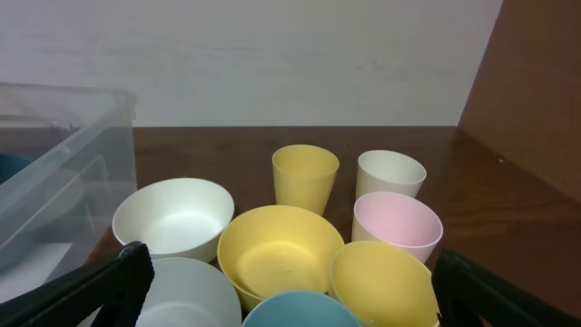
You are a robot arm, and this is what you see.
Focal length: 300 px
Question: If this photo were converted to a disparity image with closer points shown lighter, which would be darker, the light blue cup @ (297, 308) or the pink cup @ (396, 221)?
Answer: the pink cup

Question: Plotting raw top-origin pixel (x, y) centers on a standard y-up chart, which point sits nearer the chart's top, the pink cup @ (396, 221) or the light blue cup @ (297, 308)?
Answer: the light blue cup

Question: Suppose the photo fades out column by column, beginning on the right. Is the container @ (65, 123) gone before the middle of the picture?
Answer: no

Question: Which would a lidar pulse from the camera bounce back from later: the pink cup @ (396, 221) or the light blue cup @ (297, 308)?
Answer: the pink cup

